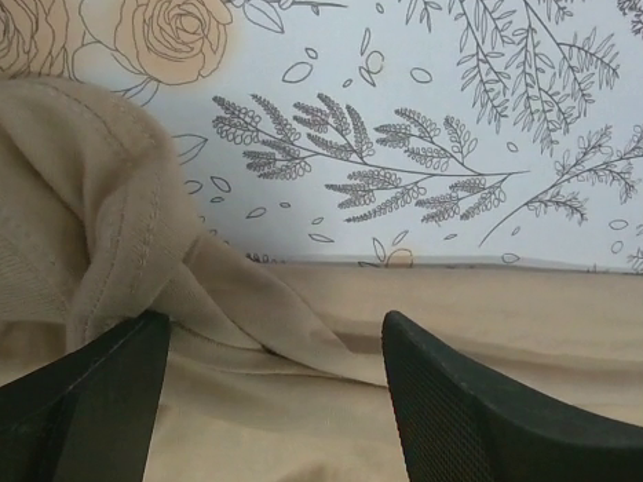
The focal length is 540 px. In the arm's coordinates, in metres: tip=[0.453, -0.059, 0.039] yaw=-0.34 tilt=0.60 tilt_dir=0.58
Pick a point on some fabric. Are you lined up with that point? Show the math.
Fabric: pixel (25, 219)
Going straight down, the gripper lands at: (255, 301)
Error right in the image: about -0.057 m
Error up in the image: about 0.033 m
Image right, in the arm's axes = (cos(yaw), sin(yaw)) = (cos(-0.34), sin(-0.34)) = (0.943, -0.333)
Image up, in the arm's axes = (-sin(yaw), cos(yaw)) = (0.333, 0.943)
Move = error right * image right + error up * image up = -0.057 * (0.943, -0.333) + 0.033 * (0.333, 0.943) = (-0.043, 0.050) m
Goal = tip + move = (0.453, -0.059) + (-0.043, 0.050) = (0.410, -0.009) m
Length of the move = sqrt((-0.043)^2 + 0.050^2) = 0.066 m
Lined up (within 0.02 m)? 0.066 >= 0.02, so no
